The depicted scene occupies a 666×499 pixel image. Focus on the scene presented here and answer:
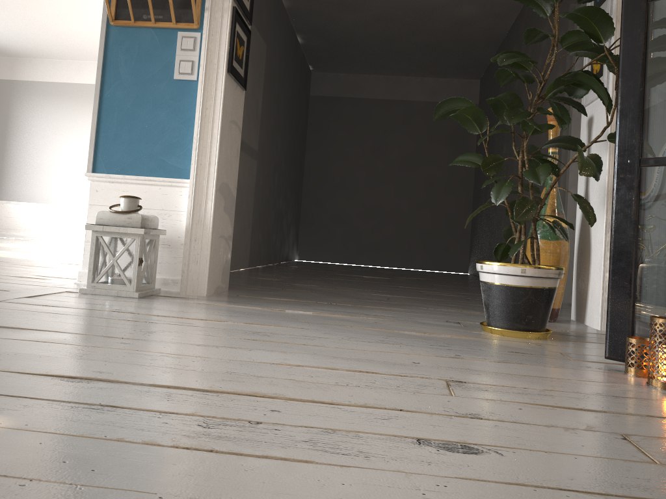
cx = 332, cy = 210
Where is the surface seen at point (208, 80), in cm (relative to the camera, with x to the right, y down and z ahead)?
(-65, -68, 301)

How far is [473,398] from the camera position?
1.29m

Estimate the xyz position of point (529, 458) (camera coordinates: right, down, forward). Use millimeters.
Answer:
(319, 403, 933)

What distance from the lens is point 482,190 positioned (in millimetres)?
7919

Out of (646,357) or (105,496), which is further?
(646,357)

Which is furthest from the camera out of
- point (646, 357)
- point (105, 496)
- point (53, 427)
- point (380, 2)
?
point (380, 2)

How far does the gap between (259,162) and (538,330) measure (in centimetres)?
403

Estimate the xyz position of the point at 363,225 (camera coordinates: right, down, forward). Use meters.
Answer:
(0.47, 0.23, 8.93)

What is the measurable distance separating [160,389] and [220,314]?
1175 millimetres

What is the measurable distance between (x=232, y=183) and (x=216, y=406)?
2.30 metres

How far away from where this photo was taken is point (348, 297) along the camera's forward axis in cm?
344

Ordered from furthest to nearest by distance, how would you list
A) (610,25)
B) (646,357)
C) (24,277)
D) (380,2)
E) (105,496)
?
(380,2)
(24,277)
(610,25)
(646,357)
(105,496)

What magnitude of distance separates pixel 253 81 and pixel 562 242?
3448 mm

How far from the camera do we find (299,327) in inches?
84.6

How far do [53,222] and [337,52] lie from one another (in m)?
5.36

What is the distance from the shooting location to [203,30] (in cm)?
301

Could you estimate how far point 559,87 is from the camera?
94.2 inches

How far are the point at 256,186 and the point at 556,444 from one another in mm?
5017

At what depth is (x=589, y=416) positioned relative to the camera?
48.1 inches

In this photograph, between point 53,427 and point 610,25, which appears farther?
point 610,25

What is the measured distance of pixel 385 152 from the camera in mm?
8973

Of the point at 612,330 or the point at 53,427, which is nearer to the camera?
the point at 53,427

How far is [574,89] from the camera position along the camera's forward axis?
2.39 m
